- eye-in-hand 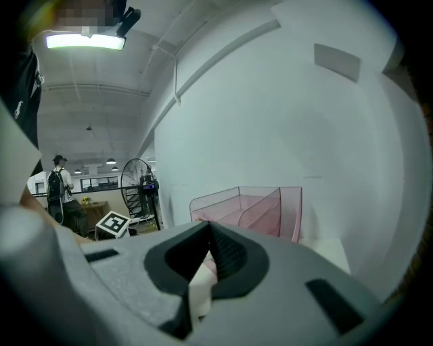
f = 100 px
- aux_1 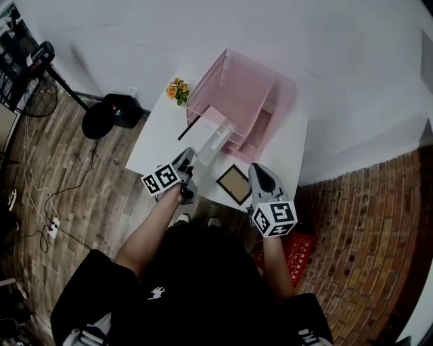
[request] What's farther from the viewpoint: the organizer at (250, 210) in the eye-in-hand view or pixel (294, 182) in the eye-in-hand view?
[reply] pixel (294, 182) in the eye-in-hand view
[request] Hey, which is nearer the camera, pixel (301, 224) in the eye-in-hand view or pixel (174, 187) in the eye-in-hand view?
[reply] pixel (301, 224) in the eye-in-hand view
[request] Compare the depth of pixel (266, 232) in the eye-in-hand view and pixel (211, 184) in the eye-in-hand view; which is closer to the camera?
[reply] pixel (266, 232) in the eye-in-hand view
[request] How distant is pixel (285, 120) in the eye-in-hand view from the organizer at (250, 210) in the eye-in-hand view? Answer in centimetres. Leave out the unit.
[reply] 46.7
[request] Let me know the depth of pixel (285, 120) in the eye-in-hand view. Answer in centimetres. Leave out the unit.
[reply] 40.5
